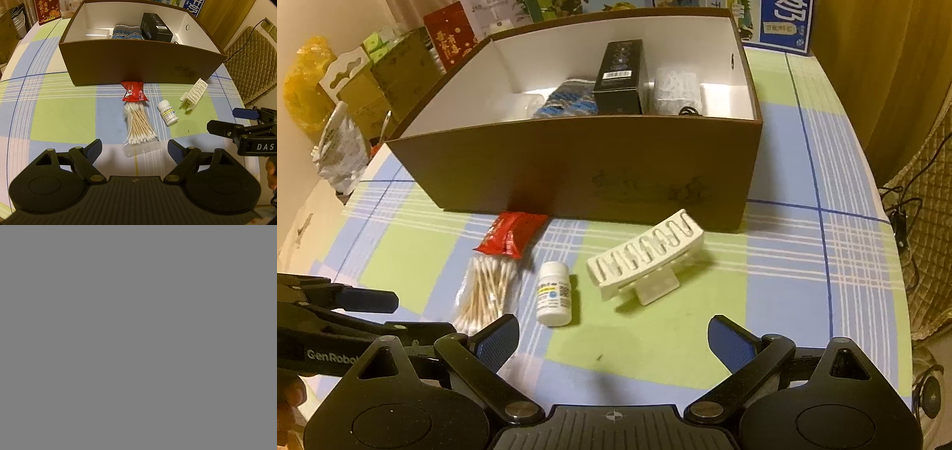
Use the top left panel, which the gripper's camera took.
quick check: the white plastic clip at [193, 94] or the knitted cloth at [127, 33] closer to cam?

the white plastic clip

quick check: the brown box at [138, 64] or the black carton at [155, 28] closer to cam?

the brown box

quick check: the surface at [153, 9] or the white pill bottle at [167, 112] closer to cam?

the white pill bottle at [167, 112]

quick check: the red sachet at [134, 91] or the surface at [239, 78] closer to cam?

the red sachet at [134, 91]

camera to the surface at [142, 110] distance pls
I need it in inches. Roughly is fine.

approx. 10 in

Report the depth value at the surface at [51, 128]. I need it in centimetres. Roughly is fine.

approx. 22 cm

